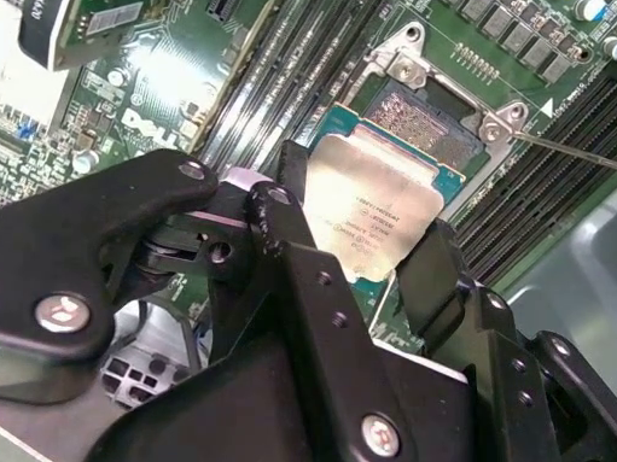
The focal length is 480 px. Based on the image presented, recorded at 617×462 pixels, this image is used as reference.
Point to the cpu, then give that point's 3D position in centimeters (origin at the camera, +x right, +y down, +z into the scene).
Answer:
[374, 215], at (2.0, -0.5, 14.5)

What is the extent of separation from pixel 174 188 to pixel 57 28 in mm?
71

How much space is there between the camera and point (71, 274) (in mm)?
68

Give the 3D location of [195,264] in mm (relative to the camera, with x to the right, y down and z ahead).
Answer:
(-24, 7, 104)

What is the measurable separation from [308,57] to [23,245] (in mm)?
151

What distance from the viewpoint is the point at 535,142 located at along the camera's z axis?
0.204m

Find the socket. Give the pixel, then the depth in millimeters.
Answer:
(429,124), 203 millimeters

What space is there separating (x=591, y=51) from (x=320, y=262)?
0.541 ft

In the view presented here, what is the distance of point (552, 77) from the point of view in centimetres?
18.5

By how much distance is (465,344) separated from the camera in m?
0.105

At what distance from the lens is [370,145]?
0.135 meters

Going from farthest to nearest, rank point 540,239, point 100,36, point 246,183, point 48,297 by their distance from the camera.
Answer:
point 540,239 → point 100,36 → point 246,183 → point 48,297

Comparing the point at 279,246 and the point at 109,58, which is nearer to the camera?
the point at 279,246

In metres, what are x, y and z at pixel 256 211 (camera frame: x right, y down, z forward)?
(-0.011, -0.004, 0.106)

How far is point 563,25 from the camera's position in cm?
18.1

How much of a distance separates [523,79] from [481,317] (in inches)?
5.04

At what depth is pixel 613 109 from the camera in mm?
192

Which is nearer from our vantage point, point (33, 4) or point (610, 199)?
point (33, 4)

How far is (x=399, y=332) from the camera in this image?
0.269m
